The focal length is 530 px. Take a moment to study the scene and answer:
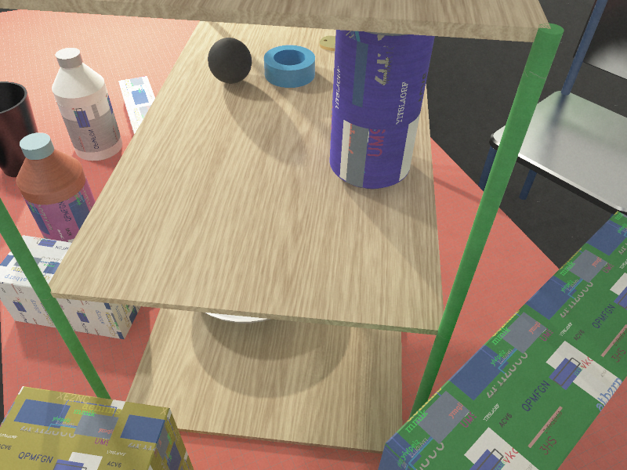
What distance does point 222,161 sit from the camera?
1.465ft

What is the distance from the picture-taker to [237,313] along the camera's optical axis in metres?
0.344

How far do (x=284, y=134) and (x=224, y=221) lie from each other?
0.118 meters

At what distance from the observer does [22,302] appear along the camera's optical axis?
54.1 centimetres

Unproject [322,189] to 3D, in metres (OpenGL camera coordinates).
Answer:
(0.007, 0.036, -0.424)

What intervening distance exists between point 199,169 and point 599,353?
31.8 cm

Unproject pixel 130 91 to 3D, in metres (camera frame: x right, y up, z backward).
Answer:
(-0.283, 0.222, -0.822)

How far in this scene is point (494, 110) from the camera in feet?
8.152

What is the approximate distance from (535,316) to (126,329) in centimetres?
43.4

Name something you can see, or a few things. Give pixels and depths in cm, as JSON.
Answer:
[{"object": "ball", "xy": [230, 60], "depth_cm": 50.1}, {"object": "cup", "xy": [14, 125], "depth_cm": 67.6}, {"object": "jar", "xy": [376, 105], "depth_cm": 36.3}]

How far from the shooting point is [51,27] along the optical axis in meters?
1.046

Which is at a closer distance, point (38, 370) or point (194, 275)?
point (194, 275)

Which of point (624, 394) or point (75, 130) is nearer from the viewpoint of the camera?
point (624, 394)

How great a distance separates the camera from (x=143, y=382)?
51.8cm

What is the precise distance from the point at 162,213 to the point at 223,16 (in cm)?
22.6

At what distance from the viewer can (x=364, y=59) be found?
13.48 inches

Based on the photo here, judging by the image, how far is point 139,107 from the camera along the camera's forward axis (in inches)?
31.16

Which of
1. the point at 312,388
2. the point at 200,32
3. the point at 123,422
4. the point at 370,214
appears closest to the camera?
the point at 123,422
